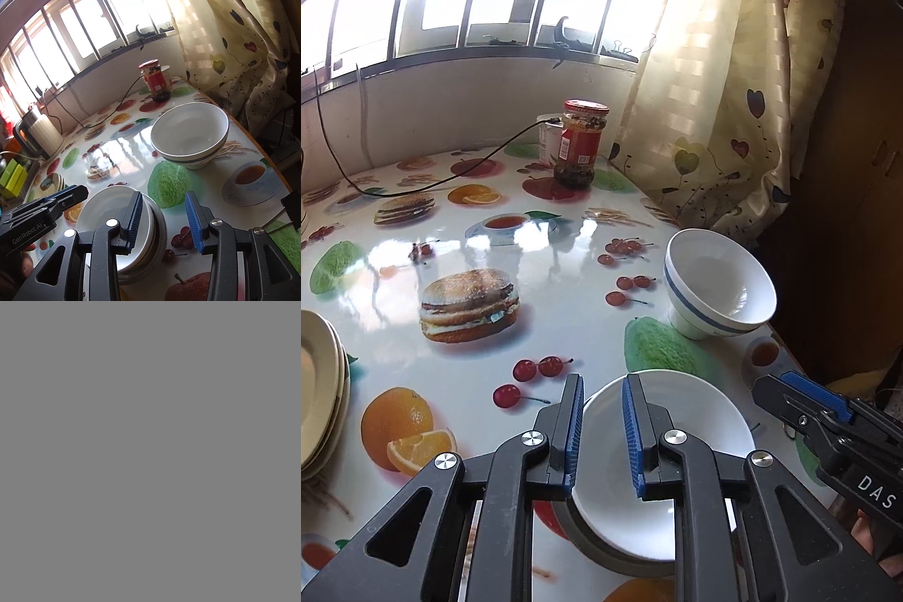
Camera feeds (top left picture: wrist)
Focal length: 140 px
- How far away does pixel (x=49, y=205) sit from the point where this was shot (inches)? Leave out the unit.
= 4.2
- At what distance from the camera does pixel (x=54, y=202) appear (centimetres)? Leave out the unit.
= 11.5
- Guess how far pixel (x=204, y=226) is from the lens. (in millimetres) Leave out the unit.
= 69
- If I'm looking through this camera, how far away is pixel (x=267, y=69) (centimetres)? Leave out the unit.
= 30.8
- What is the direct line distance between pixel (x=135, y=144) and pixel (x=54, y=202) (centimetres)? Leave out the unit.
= 24.1
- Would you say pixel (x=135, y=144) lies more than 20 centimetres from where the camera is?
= Yes
